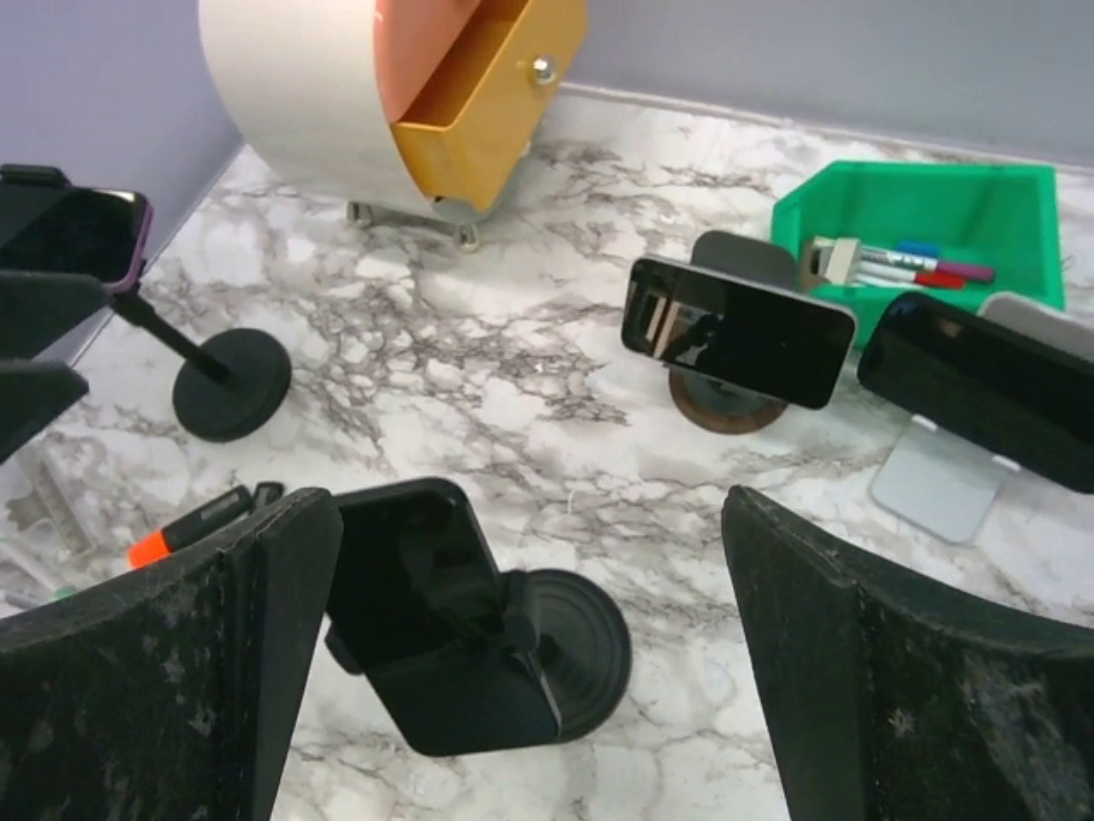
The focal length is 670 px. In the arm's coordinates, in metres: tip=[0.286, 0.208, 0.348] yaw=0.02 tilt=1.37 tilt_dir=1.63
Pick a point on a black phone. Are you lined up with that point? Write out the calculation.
Black phone: at (1000, 389)
Spot straight below the gripper: (648, 683)
Offset right in the picture ≈ 0.221 m
Offset up in the picture ≈ 0.139 m
Picture right, in the arm's axes = (cos(yaw), sin(yaw)) = (cos(0.02), sin(0.02)) = (1.000, 0.020)
Picture up, in the arm's axes = (-sin(yaw), cos(yaw)) = (-0.020, 1.000)
Move = offset right * picture right + offset up * picture up = 0.221 * (1.000, 0.020) + 0.139 * (-0.020, 1.000) = (0.218, 0.143) m
New position = tip + move = (0.286, 0.208) + (0.218, 0.143) = (0.504, 0.351) m
Distance to move = sqrt(0.218^2 + 0.143^2) = 0.261 m
Lined up (within 0.02 m)? 0.261 >= 0.02, so no
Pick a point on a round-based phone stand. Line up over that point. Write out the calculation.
Round-based phone stand: at (583, 650)
Spot straight below the gripper: (648, 683)
Offset right in the picture ≈ -0.041 m
Offset up in the picture ≈ 0.020 m
Picture right, in the arm's axes = (cos(yaw), sin(yaw)) = (cos(0.02), sin(0.02)) = (1.000, 0.020)
Picture up, in the arm's axes = (-sin(yaw), cos(yaw)) = (-0.020, 1.000)
Move = offset right * picture right + offset up * picture up = -0.041 * (1.000, 0.020) + 0.020 * (-0.020, 1.000) = (-0.041, 0.019) m
New position = tip + move = (0.286, 0.208) + (-0.041, 0.019) = (0.245, 0.227) m
Distance to move = sqrt((-0.041)^2 + 0.019^2) = 0.045 m
Lined up before moving (within 0.02 m)? 0.045 >= 0.02, so no
